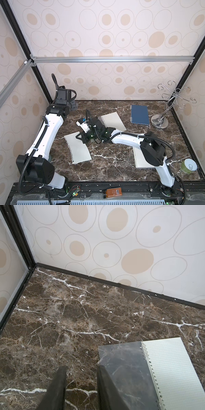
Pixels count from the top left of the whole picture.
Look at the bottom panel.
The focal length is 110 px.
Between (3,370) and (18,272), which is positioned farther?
(18,272)

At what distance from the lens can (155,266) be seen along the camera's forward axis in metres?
0.456

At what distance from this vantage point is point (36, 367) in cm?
31.8

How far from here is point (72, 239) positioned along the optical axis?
15.37 inches

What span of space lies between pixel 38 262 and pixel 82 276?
221 mm

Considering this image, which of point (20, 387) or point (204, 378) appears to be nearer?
point (20, 387)

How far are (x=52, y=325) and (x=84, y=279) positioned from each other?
0.224 metres

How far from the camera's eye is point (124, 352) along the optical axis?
0.402 m

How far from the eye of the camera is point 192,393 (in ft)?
1.319

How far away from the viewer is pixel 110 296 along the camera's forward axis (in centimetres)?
47.9

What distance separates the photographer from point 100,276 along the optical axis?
1.726 ft

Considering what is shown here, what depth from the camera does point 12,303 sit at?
41.1cm

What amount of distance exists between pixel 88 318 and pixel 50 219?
329 mm

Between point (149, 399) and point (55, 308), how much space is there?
39.6 cm

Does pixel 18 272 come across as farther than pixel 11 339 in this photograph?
Yes

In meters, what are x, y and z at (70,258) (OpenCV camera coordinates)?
(-0.135, -0.191, 0.456)

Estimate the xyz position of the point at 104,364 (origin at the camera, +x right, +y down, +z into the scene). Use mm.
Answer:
(3, 167, 371)

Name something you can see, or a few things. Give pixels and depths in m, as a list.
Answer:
- small white notebook (170, 365): 0.421 m
